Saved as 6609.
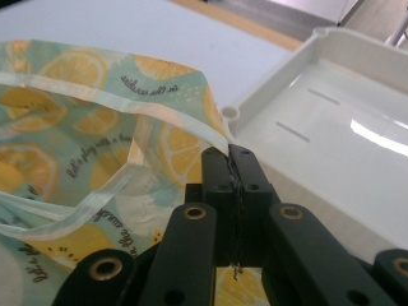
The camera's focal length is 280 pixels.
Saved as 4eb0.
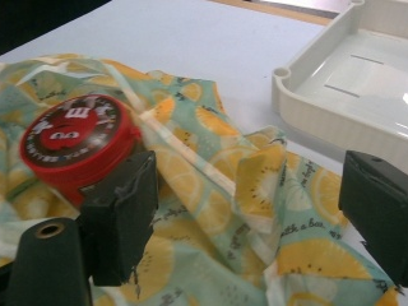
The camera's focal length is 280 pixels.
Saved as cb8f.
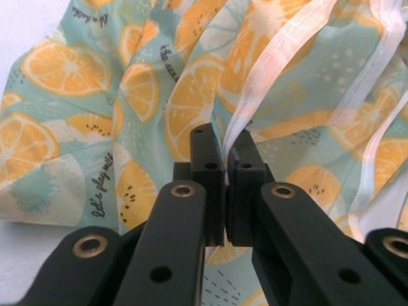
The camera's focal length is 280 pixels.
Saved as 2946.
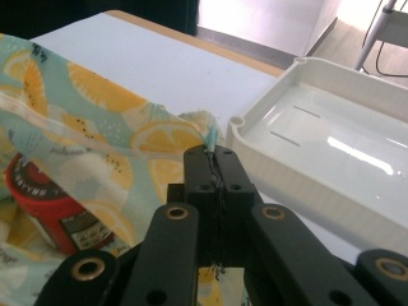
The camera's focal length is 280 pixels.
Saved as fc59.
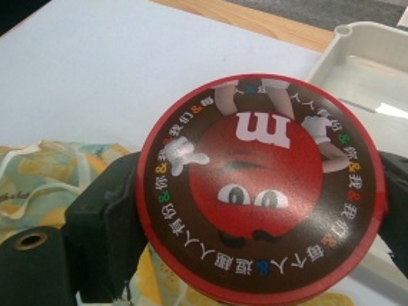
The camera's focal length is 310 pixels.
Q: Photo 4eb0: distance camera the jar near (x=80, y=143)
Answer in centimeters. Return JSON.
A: {"estimate_cm": 16.1}
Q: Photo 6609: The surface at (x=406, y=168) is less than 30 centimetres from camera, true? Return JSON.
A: {"estimate": true}
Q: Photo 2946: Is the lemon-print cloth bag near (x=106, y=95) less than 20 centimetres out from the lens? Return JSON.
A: {"estimate": true}
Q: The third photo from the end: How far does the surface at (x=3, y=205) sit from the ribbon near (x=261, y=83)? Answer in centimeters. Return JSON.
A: {"estimate_cm": 11.5}
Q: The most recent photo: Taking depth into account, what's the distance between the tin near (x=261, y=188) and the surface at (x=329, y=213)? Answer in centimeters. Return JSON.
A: {"estimate_cm": 1.8}
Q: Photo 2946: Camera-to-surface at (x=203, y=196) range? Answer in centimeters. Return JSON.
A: {"estimate_cm": 8.1}
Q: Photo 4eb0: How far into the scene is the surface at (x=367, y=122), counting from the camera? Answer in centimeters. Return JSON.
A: {"estimate_cm": 18.2}
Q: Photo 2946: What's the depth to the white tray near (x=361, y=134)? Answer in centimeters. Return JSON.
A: {"estimate_cm": 33.2}
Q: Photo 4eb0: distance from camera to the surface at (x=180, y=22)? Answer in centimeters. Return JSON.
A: {"estimate_cm": 40.7}
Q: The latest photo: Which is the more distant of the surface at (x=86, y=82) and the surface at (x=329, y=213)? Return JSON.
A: {"estimate": "surface at (x=86, y=82)"}
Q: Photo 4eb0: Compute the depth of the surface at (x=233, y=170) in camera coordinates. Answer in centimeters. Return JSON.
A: {"estimate_cm": 16.8}
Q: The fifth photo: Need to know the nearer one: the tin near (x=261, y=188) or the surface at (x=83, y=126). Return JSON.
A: {"estimate": "tin near (x=261, y=188)"}
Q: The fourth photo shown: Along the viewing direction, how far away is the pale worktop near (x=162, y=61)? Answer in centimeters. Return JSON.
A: {"estimate_cm": 41.8}
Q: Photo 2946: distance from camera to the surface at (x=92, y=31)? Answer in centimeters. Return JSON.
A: {"estimate_cm": 47.2}
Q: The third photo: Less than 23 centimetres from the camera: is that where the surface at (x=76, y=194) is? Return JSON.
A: {"estimate": true}
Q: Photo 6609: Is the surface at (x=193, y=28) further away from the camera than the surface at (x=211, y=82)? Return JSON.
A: {"estimate": true}
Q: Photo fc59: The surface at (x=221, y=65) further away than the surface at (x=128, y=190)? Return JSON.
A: {"estimate": true}
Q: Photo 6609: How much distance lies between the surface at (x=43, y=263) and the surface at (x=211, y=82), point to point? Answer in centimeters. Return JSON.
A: {"estimate_cm": 23.7}
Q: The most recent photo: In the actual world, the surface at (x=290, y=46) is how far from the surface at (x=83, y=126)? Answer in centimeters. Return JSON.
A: {"estimate_cm": 23.4}
